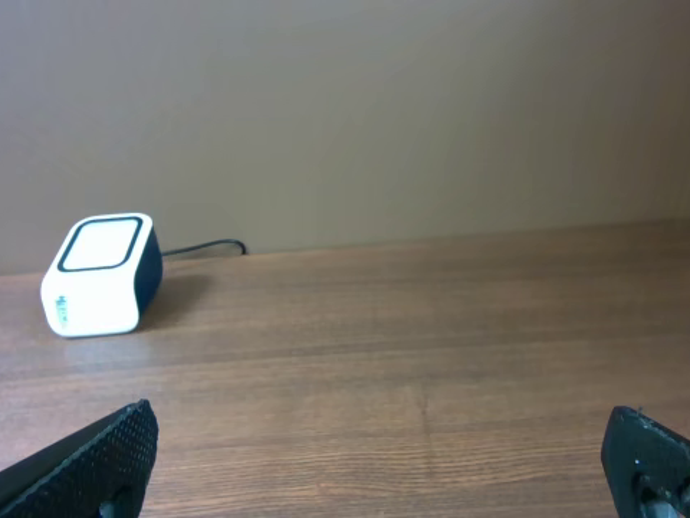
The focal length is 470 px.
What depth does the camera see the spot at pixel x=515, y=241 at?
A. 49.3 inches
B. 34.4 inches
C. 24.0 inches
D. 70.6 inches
C
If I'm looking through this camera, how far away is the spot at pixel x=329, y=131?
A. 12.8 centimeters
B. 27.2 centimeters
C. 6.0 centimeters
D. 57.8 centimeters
D
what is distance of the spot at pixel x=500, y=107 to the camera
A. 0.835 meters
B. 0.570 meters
B
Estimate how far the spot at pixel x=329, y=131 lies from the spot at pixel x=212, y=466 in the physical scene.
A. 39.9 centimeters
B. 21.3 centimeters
A
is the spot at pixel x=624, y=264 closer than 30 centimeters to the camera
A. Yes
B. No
B
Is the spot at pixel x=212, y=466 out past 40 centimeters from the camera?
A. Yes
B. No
B
